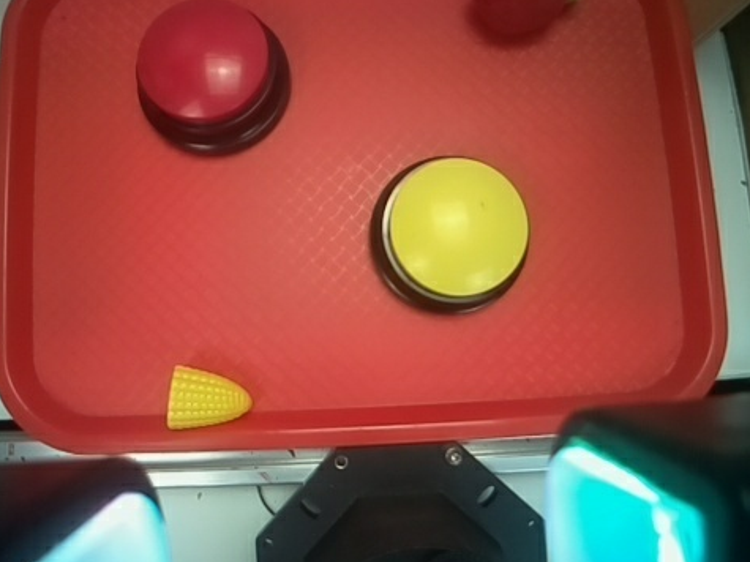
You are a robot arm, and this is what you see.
Is the small yellow toy corn at (206, 398) too wide for the robot's fingers, which open to 2 inches?
[A] Yes
[B] No
Answer:
B
Direction in the image for moving the small yellow toy corn at (206, 398) to the red button at (207, 60)? Select up or down.
[A] down
[B] up
Answer:
B
